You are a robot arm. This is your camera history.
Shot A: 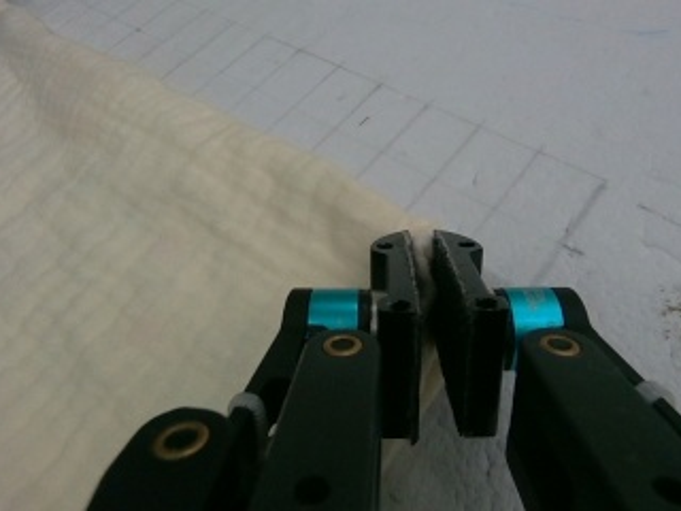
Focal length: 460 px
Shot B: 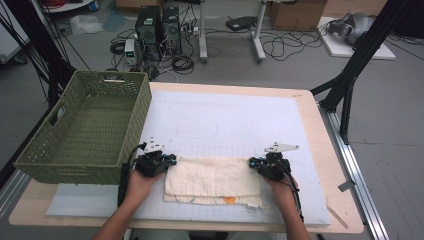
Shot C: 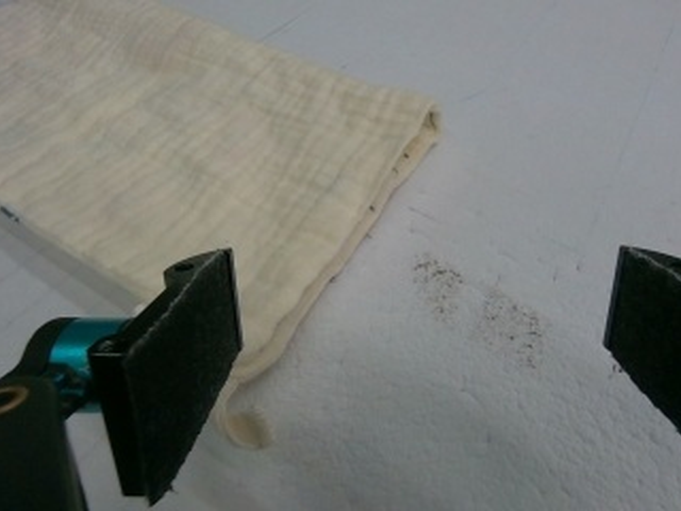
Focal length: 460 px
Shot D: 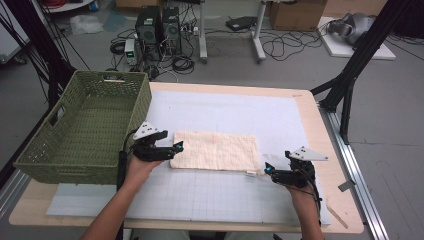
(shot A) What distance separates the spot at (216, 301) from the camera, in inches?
4.3
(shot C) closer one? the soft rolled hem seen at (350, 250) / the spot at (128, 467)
spot at (128, 467)
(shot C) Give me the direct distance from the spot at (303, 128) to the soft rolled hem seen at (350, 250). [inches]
2.7
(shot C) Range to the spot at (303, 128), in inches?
8.1
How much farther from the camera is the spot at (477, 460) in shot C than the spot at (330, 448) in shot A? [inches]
2.8
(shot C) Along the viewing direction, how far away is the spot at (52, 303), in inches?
6.5
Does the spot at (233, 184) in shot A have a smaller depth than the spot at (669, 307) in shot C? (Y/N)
N
